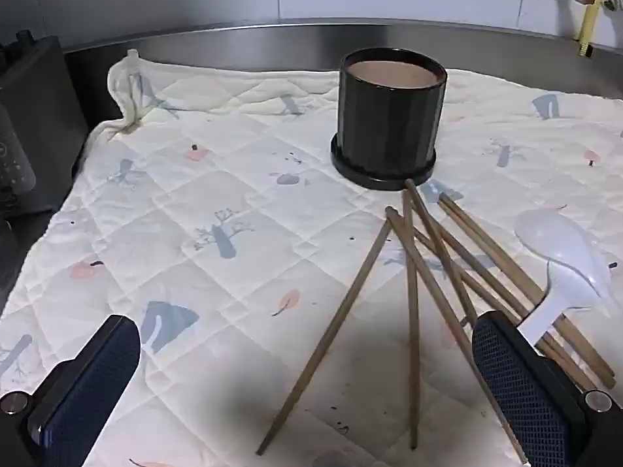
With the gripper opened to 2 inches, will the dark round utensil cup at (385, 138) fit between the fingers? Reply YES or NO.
NO
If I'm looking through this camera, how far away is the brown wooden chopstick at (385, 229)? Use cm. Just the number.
35.2
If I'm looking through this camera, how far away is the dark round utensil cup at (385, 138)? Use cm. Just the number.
35.9
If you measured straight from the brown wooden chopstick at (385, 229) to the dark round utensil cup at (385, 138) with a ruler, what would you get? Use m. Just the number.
0.083
